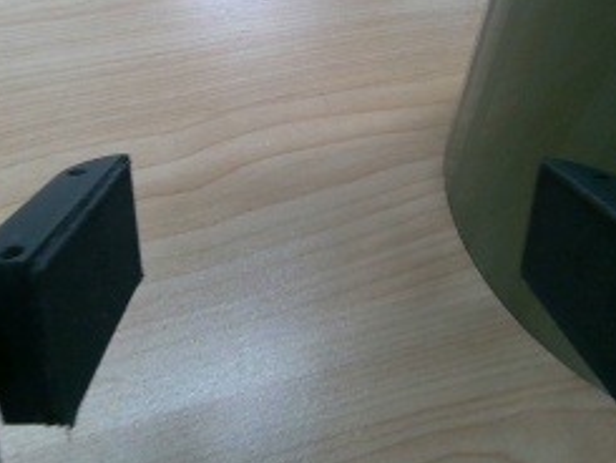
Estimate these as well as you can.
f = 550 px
Give me the direct distance from the point at <375, 207> to the point at <338, 398>.
A: 14 centimeters
B: 7 centimeters
B

Give me the direct distance from the point at <541, 373> to the point at <250, 23>.
A: 10 centimeters
B: 18 centimeters
B

Give me the direct distance from the point at <463, 210> to the point at <463, 459>.
A: 7 centimeters
B: 28 centimeters
C: 14 centimeters
D: 4 centimeters
A

Compute the depth of the point at <338, 398> in camera coordinates.
A: 62 centimeters
B: 127 centimeters
C: 30 centimeters
D: 15 centimeters
D

What depth does the camera see the point at <375, 207> at?
A: 18 centimeters
B: 40 centimeters
C: 8 centimeters
D: 4 centimeters
A

Compute the depth of the point at <463, 210> in camera coordinates.
A: 32 centimeters
B: 18 centimeters
B

which one is more distant the point at <250, 23> or the point at <463, 459>
A: the point at <250, 23>
B: the point at <463, 459>
A

What is the depth value of the point at <541, 373>?
A: 8 centimeters
B: 16 centimeters
C: 30 centimeters
B

